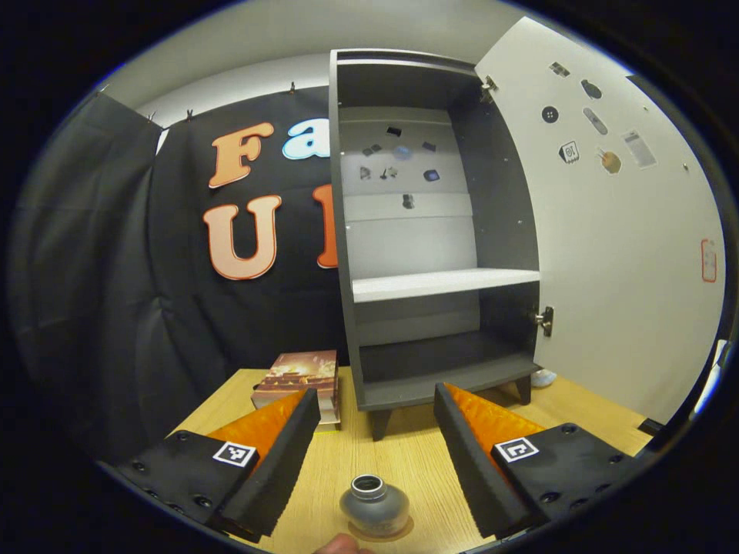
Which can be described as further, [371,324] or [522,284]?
[371,324]

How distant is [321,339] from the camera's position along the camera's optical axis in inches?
33.57

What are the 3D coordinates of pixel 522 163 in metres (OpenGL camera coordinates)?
(0.303, 0.261, -0.379)

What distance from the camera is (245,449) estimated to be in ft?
0.214

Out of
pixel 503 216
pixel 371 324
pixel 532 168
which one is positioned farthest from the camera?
pixel 371 324

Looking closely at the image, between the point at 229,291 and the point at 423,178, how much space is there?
31.05 inches

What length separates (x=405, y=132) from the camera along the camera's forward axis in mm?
643

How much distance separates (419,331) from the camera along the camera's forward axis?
0.650 m

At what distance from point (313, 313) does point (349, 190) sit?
479mm

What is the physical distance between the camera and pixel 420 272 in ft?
2.188

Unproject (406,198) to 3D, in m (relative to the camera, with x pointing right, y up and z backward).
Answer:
(0.101, 0.244, -0.651)

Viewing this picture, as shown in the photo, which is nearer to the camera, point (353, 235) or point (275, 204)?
point (353, 235)

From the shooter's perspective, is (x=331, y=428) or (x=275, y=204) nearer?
(x=331, y=428)

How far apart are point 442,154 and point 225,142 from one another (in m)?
0.886

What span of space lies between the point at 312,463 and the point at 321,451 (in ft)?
0.143

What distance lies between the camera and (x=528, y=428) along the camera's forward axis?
74mm

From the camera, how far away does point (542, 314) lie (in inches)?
14.85

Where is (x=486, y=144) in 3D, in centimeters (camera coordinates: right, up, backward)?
(29.2, 38.3, -49.2)

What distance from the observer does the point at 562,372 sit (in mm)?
306

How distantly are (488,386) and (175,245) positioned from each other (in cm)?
113.6

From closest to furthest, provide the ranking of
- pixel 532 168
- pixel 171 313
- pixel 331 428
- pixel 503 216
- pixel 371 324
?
pixel 532 168
pixel 331 428
pixel 503 216
pixel 371 324
pixel 171 313

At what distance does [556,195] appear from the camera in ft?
1.022

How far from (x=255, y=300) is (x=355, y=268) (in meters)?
0.427
